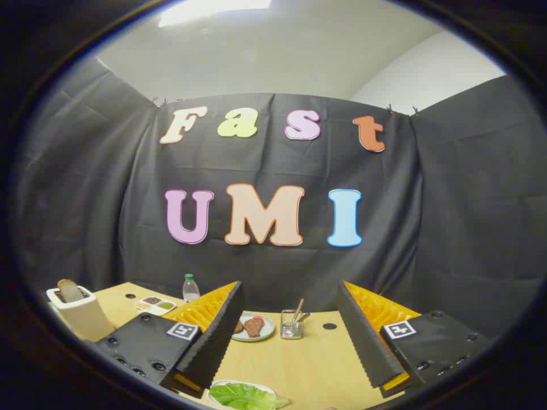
In this image, the depth of the green-capped bottle near (190, 288) is roughly 22 in.
Between the point at (176, 94) and the pale plate near (263, 333), the one that comes first in depth is the pale plate near (263, 333).
The picture puts the point at (358, 169) at a depth of 34 in.
Judging by eye, the point at (237, 139) is 37 in from the camera.
Looking through the camera, the point at (157, 230) is about 35 in away.
In this image, the depth of the point at (139, 221) is roughly 35 in.
